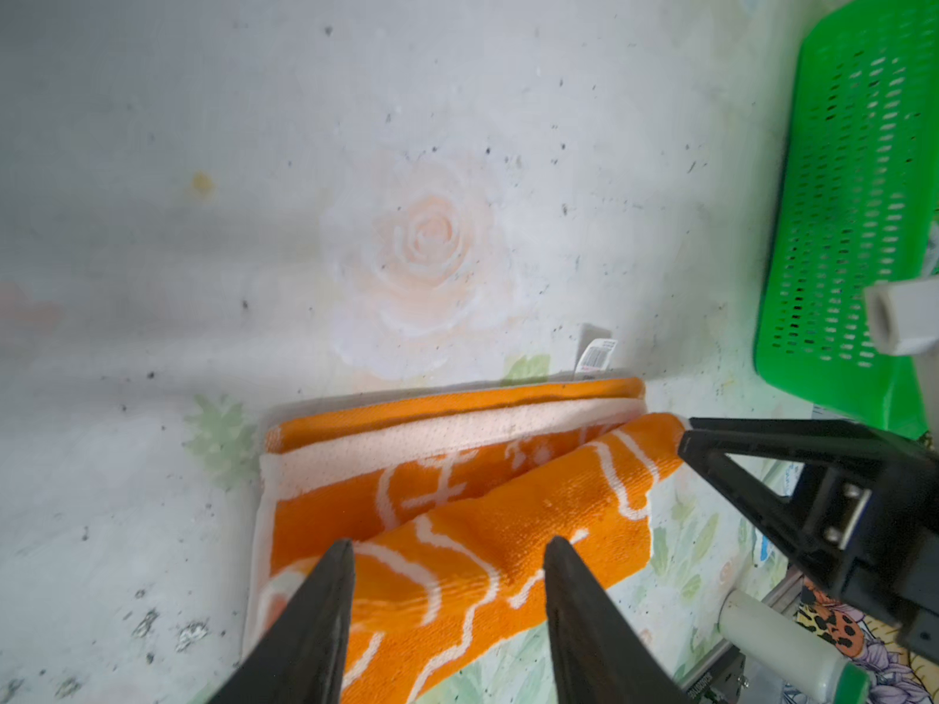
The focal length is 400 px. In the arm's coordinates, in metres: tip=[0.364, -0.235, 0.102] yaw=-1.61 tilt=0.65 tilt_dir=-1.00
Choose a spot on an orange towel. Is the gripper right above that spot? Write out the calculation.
Orange towel: at (451, 558)
Going straight down, the gripper lands at: (345, 456)
Offset right in the picture ≈ 0.027 m
Offset up in the picture ≈ -0.031 m
Picture right, in the arm's axes = (cos(yaw), sin(yaw)) = (cos(-1.61), sin(-1.61)) = (-0.039, -0.999)
Picture up, in the arm's axes = (-sin(yaw), cos(yaw)) = (0.999, -0.039)
Move = offset right × picture right + offset up × picture up = 0.027 × (-0.039, -0.999) + (-0.031) × (0.999, -0.039) = (-0.032, -0.026) m
Target = tip + move = (0.364, -0.235) + (-0.032, -0.026) = (0.332, -0.261) m
Distance to move = √((-0.032)² + (-0.026)²) = 0.041 m
Lined up (within 0.02 m)? 0.041 ≥ 0.02, so no
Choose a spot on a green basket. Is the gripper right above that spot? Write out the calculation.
Green basket: at (905, 67)
Going straight down, the gripper lands at: (345, 456)
Offset right in the picture ≈ 0.382 m
Offset up in the picture ≈ 0.207 m
Picture right, in the arm's axes = (cos(yaw), sin(yaw)) = (cos(-1.61), sin(-1.61)) = (-0.039, -0.999)
Picture up, in the arm's axes = (-sin(yaw), cos(yaw)) = (0.999, -0.039)
Move = offset right × picture right + offset up × picture up = 0.382 × (-0.039, -0.999) + 0.207 × (0.999, -0.039) = (0.192, -0.390) m
Target = tip + move = (0.364, -0.235) + (0.192, -0.390) = (0.556, -0.625) m
Distance to move = √(0.192² + (-0.390)²) = 0.435 m
Lined up (within 0.02 m)? 0.435 ≥ 0.02, so no
